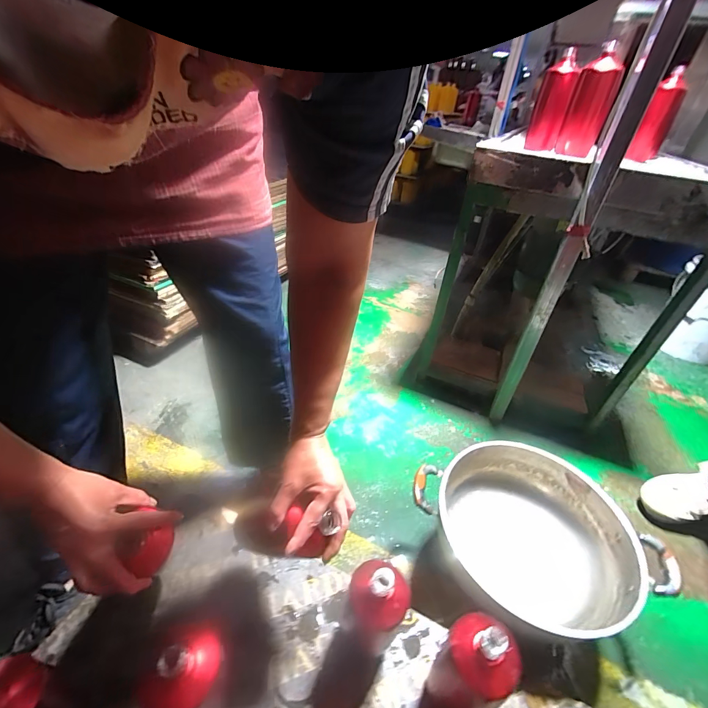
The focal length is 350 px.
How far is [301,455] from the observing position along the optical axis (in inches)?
16.76

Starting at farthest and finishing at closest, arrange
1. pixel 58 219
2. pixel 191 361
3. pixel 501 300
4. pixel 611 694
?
1. pixel 501 300
2. pixel 191 361
3. pixel 611 694
4. pixel 58 219

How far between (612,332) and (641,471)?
2.569ft

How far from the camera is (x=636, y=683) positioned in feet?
2.002

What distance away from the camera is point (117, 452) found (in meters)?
0.579

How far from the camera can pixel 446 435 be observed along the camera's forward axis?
40.19 inches

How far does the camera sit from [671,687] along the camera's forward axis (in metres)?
0.622

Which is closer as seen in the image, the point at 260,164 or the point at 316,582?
the point at 260,164

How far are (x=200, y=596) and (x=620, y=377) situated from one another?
3.437 ft

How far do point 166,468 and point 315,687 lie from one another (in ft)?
1.889

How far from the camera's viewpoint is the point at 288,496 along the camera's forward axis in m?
0.416

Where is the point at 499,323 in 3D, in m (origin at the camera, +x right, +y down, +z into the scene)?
(0.562, -0.117, 1.345)

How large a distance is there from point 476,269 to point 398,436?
109.2cm

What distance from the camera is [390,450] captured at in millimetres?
968

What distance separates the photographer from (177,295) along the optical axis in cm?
105.6

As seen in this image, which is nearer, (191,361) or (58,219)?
(58,219)

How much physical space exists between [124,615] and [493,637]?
0.538 meters

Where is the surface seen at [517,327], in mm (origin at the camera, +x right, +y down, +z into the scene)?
(615, -100, 1306)

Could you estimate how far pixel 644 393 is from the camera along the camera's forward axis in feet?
3.938

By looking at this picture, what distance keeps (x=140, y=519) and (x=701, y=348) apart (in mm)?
1811

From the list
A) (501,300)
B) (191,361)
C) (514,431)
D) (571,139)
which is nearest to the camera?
(571,139)

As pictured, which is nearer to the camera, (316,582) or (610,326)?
(316,582)

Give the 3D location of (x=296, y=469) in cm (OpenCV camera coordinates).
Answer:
(-6.9, 14.0, 41.9)
